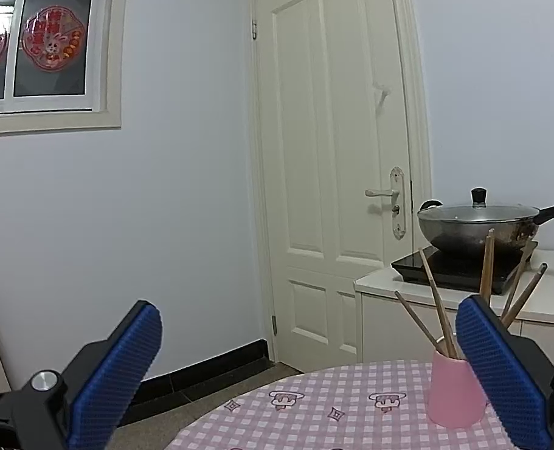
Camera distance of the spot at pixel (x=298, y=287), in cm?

180.0 cm.

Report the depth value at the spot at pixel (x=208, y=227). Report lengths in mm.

1819 mm.

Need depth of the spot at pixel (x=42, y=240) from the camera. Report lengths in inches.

52.3 in.

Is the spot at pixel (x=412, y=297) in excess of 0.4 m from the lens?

Yes.

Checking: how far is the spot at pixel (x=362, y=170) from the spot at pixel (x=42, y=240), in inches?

52.1 in.

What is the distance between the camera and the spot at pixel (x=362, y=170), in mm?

1406 mm.

